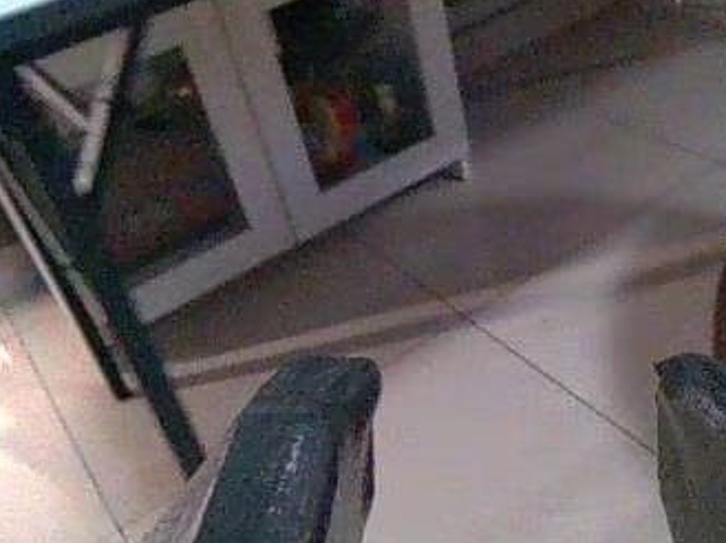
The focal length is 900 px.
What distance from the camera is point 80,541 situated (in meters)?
1.090

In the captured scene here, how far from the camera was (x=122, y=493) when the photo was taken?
1.137 meters

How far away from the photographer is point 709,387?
0.277ft

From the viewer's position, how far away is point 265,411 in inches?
3.19

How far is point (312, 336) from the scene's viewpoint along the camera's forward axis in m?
1.323

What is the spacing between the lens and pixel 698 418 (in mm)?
86

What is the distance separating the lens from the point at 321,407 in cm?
8.1

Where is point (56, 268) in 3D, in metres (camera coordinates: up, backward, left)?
(0.003, -1.238, 0.405)

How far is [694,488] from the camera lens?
89 mm

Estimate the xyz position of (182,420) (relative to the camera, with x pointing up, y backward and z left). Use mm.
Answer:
(-114, -699, 137)

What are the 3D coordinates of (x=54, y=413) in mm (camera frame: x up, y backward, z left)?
(-198, -1279, 423)

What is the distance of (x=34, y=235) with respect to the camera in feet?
3.978
